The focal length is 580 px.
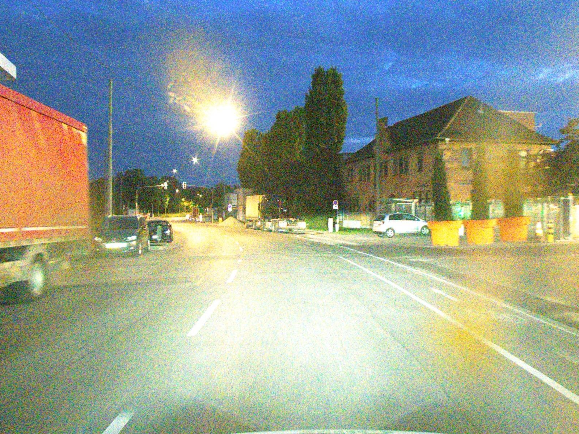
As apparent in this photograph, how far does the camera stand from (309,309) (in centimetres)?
958

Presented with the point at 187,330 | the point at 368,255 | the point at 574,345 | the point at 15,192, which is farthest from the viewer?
the point at 368,255

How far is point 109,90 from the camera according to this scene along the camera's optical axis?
43.5 meters

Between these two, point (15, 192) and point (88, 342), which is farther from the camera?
point (15, 192)

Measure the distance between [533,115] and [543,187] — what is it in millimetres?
14774

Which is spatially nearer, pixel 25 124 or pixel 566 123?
pixel 25 124

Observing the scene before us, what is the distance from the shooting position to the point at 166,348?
681 cm

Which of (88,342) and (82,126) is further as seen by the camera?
(82,126)

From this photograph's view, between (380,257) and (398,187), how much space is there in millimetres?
29083

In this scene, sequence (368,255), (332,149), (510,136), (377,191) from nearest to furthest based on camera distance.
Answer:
(368,255) → (510,136) → (377,191) → (332,149)

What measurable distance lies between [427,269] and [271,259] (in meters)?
6.07

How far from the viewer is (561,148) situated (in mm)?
41464

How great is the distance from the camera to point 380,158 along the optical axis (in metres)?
54.3

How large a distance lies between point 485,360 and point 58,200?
9140 mm

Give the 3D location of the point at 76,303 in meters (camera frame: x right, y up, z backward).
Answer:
(-3.90, -1.50, -10.89)

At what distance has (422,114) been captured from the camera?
2231 inches

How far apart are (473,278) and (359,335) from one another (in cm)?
783

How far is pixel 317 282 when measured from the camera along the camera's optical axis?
530 inches

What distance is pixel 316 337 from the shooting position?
23.9 feet

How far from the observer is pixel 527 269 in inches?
629

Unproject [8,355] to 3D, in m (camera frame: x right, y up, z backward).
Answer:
(-3.17, -1.49, -6.75)

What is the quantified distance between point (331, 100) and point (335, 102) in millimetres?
682

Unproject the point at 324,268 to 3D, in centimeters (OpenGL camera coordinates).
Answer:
(104, -147, -1736)
